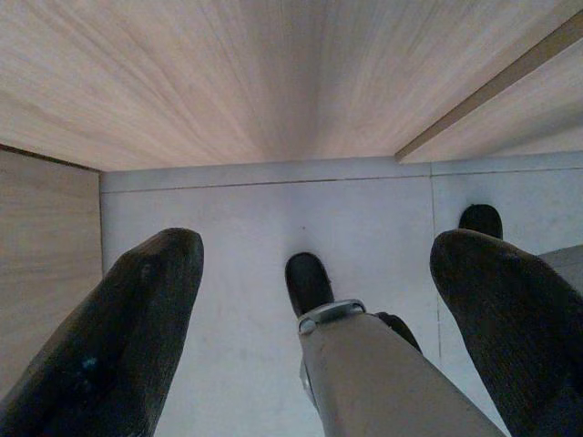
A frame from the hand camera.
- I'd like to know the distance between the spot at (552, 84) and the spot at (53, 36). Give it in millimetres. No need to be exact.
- 308 mm
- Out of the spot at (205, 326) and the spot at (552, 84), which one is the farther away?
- the spot at (205, 326)
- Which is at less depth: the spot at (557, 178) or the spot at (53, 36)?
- the spot at (53, 36)
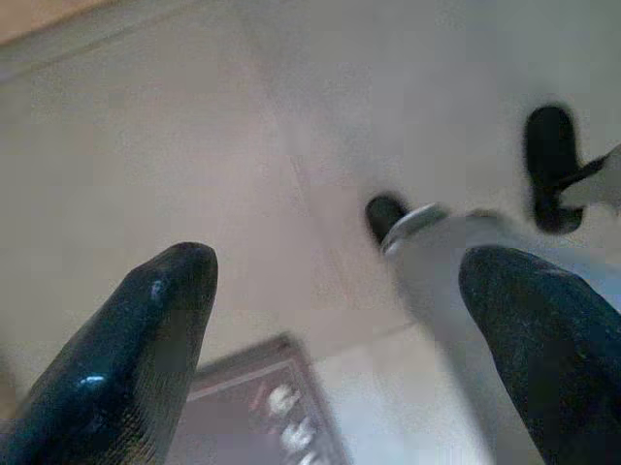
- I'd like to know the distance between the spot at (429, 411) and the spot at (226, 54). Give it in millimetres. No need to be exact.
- 656 mm
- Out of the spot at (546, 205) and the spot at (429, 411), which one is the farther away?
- the spot at (429, 411)
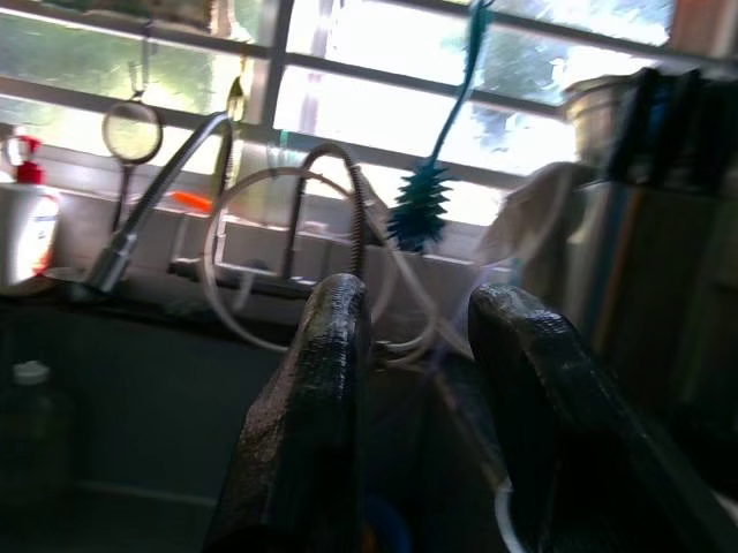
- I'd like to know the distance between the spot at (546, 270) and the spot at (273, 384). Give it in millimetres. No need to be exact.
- 450 mm
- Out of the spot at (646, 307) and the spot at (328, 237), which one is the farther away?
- the spot at (328, 237)
